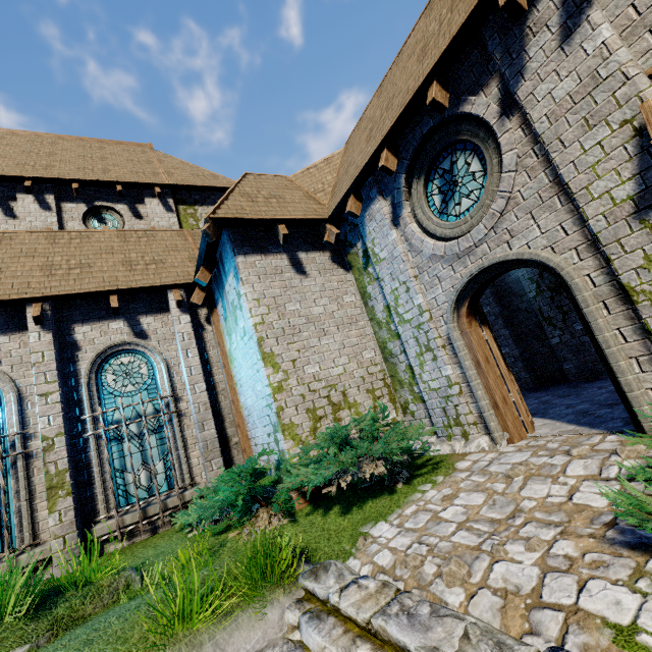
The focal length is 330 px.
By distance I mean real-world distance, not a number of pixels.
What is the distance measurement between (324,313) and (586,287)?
5.03 m

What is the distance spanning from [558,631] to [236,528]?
544cm

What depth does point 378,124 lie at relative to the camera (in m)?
7.20

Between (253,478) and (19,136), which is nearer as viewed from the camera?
(253,478)

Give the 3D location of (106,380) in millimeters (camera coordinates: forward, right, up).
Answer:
(8133, -5477, -1360)

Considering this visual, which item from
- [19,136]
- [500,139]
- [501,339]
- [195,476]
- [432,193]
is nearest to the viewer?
[500,139]

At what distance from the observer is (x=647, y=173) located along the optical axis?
3482 millimetres

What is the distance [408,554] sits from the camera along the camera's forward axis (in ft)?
12.1

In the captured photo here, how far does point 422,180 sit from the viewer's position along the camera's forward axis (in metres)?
6.30

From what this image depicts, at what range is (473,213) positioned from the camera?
18.1 ft

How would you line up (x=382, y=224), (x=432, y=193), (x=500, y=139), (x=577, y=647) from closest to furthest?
(x=577, y=647) < (x=500, y=139) < (x=432, y=193) < (x=382, y=224)

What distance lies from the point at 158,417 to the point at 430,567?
289 inches

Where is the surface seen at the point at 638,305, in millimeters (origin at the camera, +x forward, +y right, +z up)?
(3713, 3556, 238)

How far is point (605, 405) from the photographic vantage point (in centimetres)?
586

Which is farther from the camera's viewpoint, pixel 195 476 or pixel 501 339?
pixel 501 339

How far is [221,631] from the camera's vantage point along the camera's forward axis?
359 centimetres

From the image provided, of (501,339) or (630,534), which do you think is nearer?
(630,534)

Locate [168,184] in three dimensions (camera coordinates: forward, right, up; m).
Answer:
(13.38, -6.46, 5.79)

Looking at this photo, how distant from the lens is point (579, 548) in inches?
109

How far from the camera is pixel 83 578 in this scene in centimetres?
498

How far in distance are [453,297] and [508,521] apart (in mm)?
3455

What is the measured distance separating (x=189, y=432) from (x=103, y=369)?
2.67 m

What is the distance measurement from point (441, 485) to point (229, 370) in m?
6.25
